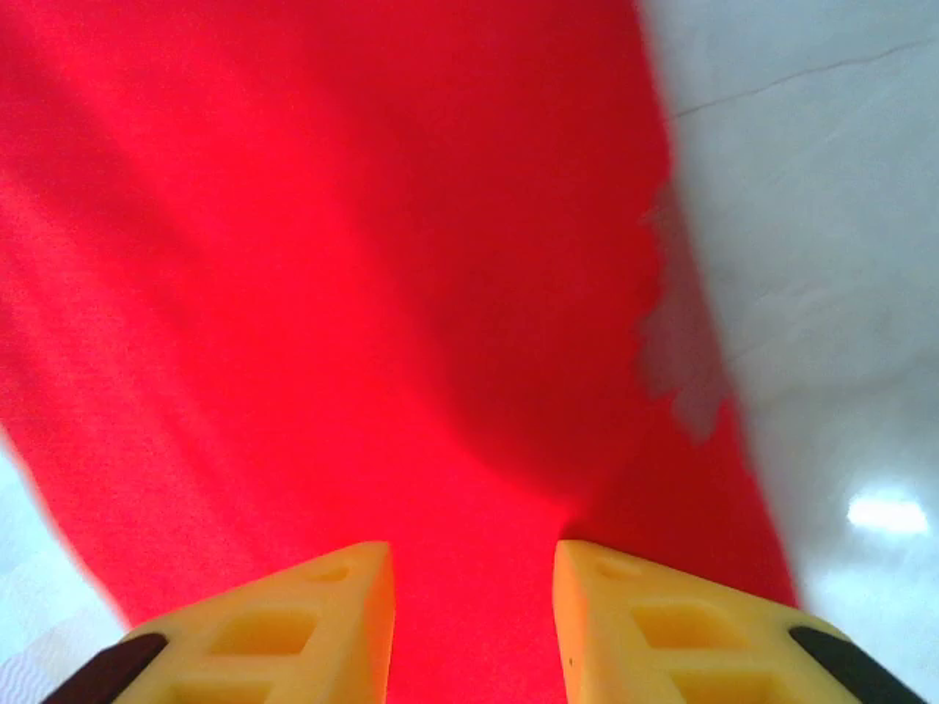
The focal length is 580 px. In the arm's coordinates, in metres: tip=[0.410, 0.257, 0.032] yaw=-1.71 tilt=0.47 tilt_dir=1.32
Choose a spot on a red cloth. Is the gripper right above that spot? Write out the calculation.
Red cloth: at (330, 264)
Where the gripper would land: (505, 521)
Error right in the image ≈ -0.035 m
Error up in the image ≈ 0.044 m
Image right, in the arm's axes = (cos(yaw), sin(yaw)) = (cos(-1.71), sin(-1.71)) = (-0.139, -0.990)
Image up, in the arm's axes = (-sin(yaw), cos(yaw)) = (0.990, -0.139)
Move = error right · image right + error up · image up = -0.035 · (-0.139, -0.990) + 0.044 · (0.990, -0.139) = (0.048, 0.029) m
Target = tip + move = (0.410, 0.257) + (0.048, 0.029) = (0.458, 0.286) m
Distance to move = √(0.048² + 0.029²) = 0.056 m
Lined up (within 0.02 m)? 0.056 ≥ 0.02, so no
